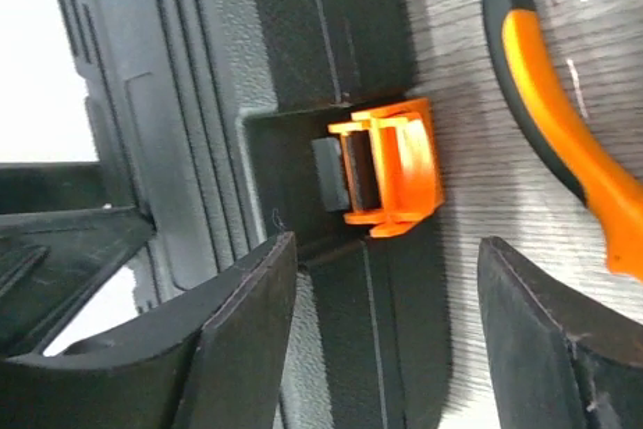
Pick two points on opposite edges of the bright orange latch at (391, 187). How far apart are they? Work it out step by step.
Actual size ≈ 3.7 cm
Edge pixels: (377, 108), (400, 232)
Apparent size = √((400 - 377)² + (232 - 108)²) = 126 px
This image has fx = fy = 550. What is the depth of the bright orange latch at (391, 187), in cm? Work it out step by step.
Distance = focal length · actual size / apparent size = 550 · 3.7 / 126 = 16.2 cm
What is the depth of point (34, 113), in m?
0.541
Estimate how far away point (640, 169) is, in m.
0.144
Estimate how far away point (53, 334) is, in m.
0.195
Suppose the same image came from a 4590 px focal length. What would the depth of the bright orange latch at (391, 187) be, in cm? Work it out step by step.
Distance = focal length · actual size / apparent size = 4590 · 3.7 / 126 = 134.8 cm
